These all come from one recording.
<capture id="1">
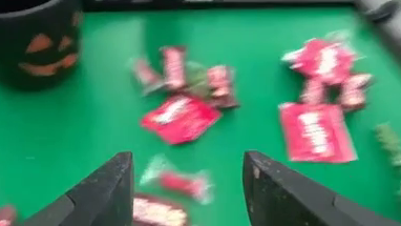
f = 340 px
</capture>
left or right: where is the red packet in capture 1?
right

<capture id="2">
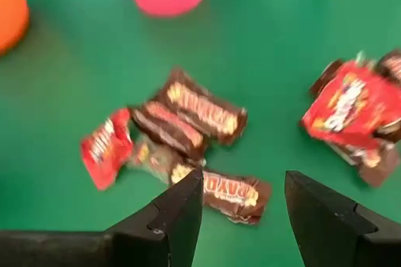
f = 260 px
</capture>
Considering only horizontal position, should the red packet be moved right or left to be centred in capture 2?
right

